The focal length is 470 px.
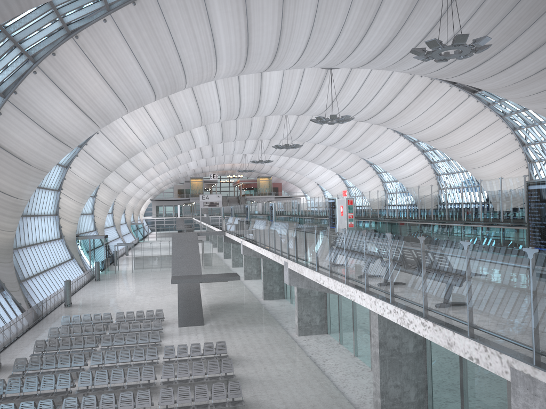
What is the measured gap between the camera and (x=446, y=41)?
31161mm

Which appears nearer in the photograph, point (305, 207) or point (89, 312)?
point (89, 312)

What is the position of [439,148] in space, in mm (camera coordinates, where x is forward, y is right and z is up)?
(56549, 19863, 6727)

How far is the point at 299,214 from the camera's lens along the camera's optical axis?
37089 mm

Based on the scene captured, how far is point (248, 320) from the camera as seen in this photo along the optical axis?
89.8 feet

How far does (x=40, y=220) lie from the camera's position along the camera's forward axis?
38.6 meters

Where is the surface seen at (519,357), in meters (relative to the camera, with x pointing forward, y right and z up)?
(4.41, 2.30, -1.43)

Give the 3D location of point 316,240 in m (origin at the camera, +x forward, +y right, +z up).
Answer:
(10.83, 1.00, -0.84)

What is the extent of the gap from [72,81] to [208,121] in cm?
2461

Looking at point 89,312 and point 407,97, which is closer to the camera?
point 89,312

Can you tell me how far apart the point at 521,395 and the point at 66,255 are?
4535 cm

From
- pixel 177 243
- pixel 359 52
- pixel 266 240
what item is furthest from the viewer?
pixel 359 52

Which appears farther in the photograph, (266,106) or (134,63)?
(266,106)

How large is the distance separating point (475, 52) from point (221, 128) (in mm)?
42763

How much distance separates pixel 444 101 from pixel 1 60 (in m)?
40.3

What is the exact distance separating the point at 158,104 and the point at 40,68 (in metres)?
19.1

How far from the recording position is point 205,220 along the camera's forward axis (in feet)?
183

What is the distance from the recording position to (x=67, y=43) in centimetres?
2324

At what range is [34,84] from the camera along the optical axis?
78.5ft

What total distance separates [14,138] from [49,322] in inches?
434

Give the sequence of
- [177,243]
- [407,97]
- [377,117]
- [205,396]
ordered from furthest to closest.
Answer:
1. [377,117]
2. [407,97]
3. [177,243]
4. [205,396]

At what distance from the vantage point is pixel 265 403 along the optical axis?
15644 millimetres

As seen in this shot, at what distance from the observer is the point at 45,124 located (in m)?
26.0
